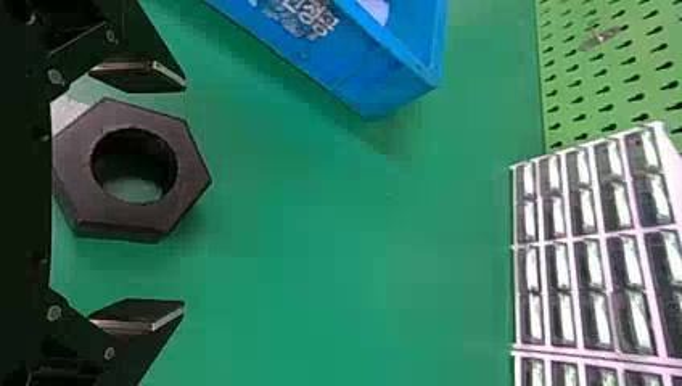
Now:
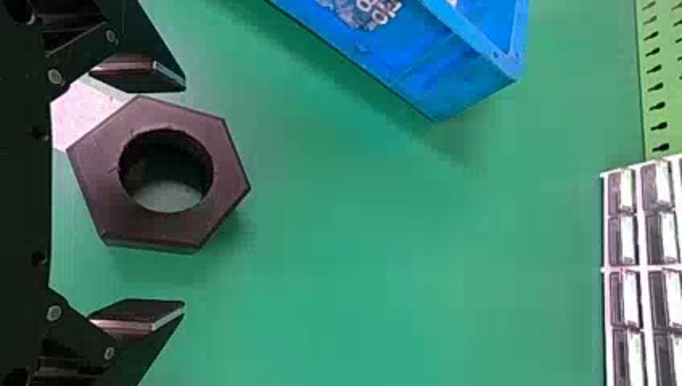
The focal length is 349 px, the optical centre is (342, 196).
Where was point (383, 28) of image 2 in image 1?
[323, 38]
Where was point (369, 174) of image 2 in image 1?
[313, 169]
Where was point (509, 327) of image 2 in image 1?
[437, 298]
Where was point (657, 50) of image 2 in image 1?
[552, 62]
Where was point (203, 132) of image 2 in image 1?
[167, 132]
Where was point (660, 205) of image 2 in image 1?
[552, 191]
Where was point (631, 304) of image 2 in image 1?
[532, 274]
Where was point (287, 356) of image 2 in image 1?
[246, 331]
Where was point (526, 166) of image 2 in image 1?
[449, 160]
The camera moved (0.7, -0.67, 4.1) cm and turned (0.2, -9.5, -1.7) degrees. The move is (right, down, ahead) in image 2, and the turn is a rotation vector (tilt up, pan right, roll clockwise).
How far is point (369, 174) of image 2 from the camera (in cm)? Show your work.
In image 1: (313, 169)
Lens distortion: small
Without the rotation = (313, 169) rotated by (-0.2, 9.5, 1.7) degrees = (372, 170)
Parallax in y = 170 - 174 = -4 px, too small to triangulate
Depth ≈ 33.6 cm
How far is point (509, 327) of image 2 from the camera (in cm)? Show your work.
In image 1: (437, 298)
Lens distortion: small
Without the rotation = (437, 298) rotated by (-0.2, 9.5, 1.7) degrees = (499, 309)
Parallax in y = 309 - 327 = -18 px
Pixels from centre = 309 - 196 = 113 px
Depth = (focal length * move down - pixels from centre * move ahead) / parallax = (349 * (-0.67) - 113 * 4.1) / (-18) = (-233.83 - 463.3) / (-18) = -697.13 / (-18) = 38.7 cm
